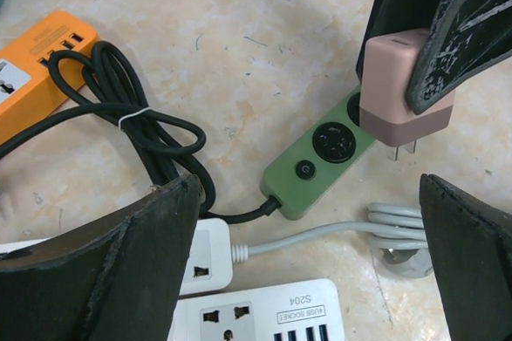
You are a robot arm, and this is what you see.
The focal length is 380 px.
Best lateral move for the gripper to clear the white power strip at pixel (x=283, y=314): right.
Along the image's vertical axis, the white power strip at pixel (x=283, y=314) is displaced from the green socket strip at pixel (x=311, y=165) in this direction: down.
